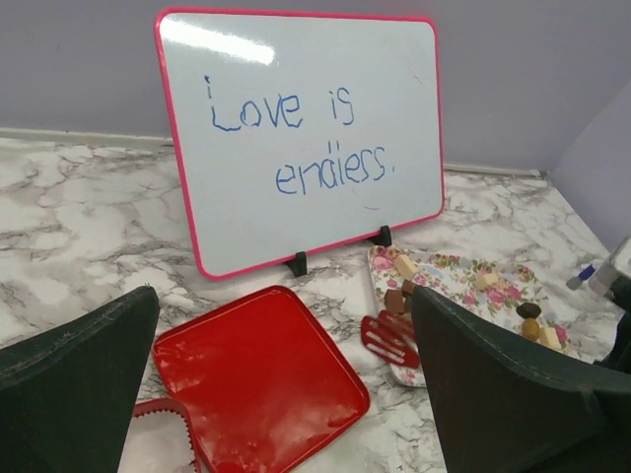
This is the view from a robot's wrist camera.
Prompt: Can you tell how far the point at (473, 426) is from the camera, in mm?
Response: 98 millimeters.

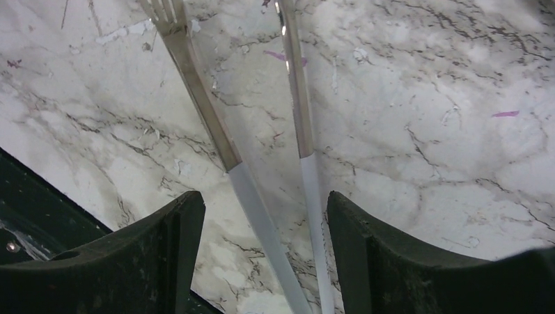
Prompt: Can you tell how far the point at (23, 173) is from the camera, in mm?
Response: 254 millimeters.

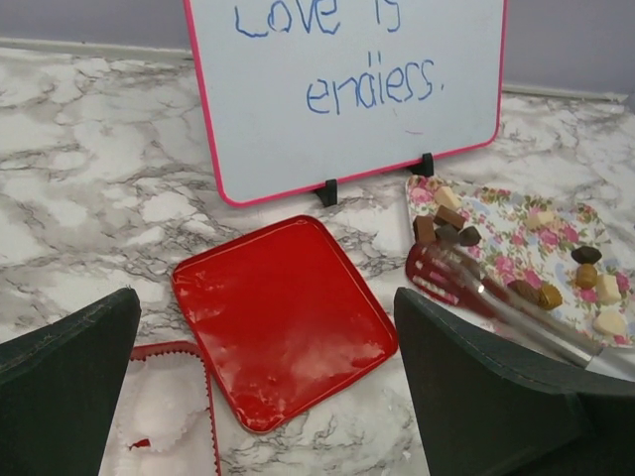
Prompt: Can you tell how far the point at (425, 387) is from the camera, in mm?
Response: 119 millimeters.

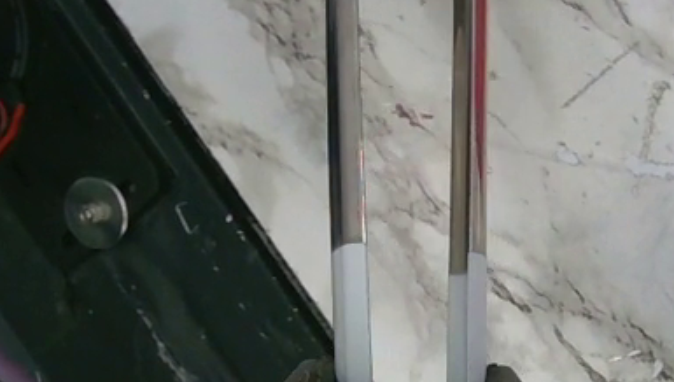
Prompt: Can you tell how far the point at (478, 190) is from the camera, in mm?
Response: 139 millimeters.

